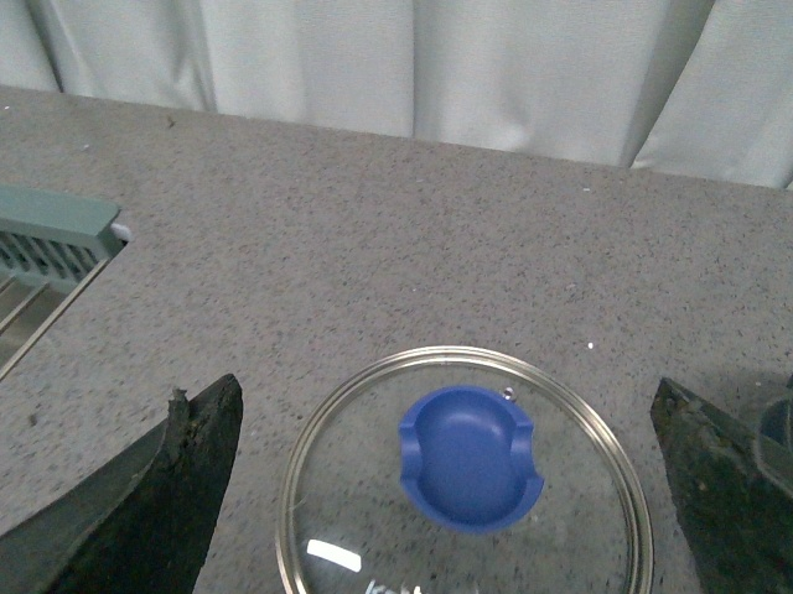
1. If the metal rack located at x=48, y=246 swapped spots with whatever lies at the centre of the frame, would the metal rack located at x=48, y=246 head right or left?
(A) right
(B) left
(A)
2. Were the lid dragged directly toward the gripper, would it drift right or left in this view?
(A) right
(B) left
(A)
